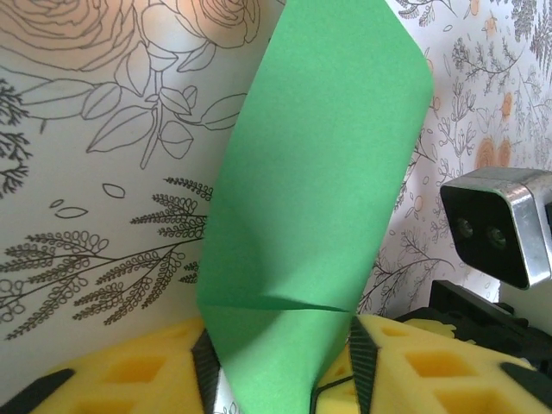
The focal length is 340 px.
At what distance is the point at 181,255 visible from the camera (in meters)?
0.10

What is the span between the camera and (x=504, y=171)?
0.14m

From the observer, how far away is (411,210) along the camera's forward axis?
0.582 ft

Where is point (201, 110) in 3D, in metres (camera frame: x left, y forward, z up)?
(0.022, 0.093, 0.027)

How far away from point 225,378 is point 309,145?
81 mm

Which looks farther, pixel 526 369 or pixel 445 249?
pixel 445 249

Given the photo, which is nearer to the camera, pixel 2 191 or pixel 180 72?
pixel 2 191

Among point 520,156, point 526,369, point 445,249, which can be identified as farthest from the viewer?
point 520,156

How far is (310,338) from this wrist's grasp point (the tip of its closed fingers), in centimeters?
3.5

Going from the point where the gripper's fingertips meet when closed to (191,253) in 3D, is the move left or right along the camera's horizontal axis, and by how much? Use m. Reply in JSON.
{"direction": "left", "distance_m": 0.027}

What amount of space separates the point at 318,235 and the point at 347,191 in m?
0.02

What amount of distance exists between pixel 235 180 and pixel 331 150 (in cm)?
3.8

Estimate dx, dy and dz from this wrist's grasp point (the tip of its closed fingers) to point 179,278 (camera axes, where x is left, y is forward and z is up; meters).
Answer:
(0.030, 0.001, 0.014)

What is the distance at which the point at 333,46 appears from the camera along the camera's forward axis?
0.10 m

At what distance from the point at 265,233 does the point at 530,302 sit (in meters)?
0.13

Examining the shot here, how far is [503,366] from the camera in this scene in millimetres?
62

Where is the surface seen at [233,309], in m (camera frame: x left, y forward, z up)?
(0.014, 0.100, -0.030)

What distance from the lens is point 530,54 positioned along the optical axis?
0.899 ft

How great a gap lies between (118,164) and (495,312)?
163 millimetres

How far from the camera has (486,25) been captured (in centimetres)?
21.1

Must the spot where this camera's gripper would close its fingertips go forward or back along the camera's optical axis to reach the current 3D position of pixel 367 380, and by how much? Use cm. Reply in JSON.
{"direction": "back", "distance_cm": 1.7}

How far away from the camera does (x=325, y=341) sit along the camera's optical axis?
13.3 cm

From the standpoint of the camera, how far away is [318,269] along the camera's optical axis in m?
0.12

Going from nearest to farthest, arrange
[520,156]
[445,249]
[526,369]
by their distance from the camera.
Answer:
[526,369] → [445,249] → [520,156]

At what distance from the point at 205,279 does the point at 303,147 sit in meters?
0.05

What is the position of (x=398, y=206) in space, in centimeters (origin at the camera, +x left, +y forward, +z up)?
(-5.9, 16.8, 0.1)
